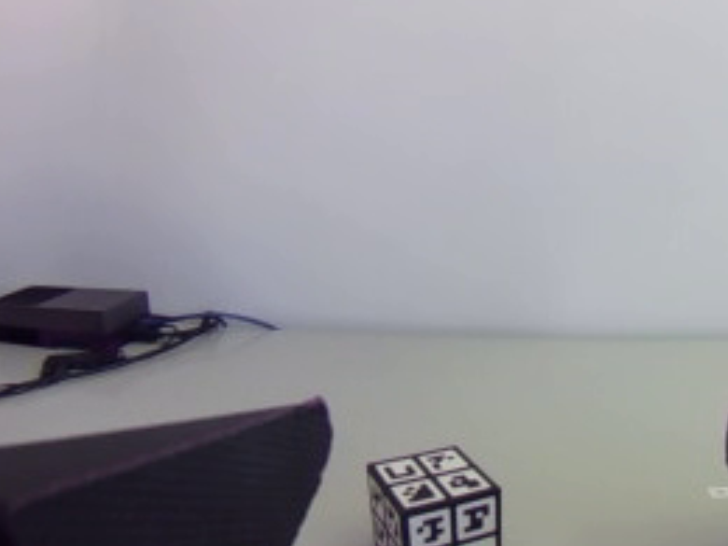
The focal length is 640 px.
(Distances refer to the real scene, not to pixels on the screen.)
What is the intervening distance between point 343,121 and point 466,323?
303 millimetres

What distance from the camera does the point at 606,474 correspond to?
0.438 meters

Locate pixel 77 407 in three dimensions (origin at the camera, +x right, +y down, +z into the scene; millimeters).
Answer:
(-308, 137, 611)

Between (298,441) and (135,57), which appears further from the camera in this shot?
(135,57)

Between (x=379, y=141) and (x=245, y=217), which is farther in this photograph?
(x=245, y=217)

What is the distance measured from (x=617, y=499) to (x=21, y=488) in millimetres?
430

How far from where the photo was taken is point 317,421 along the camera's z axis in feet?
0.339

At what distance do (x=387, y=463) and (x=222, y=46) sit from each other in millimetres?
645

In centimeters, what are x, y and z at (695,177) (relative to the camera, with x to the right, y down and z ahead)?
(40.3, -11.9, 69.7)

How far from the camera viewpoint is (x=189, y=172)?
2.838 ft

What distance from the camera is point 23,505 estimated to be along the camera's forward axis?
1.98 inches

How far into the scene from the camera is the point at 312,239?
2.753ft

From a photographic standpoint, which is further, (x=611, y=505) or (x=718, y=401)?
(x=718, y=401)

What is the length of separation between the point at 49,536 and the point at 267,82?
0.812 metres

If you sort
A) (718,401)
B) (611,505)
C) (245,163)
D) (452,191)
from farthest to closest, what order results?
1. (245,163)
2. (452,191)
3. (718,401)
4. (611,505)

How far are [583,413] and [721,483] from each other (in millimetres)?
163

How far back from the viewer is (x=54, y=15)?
2.887 feet

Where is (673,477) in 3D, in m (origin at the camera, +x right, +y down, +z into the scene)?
(0.226, 0.158, 0.419)

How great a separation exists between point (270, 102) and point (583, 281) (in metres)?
0.469

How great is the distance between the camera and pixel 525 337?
772mm

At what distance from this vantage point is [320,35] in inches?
30.72

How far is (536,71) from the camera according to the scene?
2.370ft

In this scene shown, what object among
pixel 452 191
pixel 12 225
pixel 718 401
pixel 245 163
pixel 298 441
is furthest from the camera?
pixel 12 225
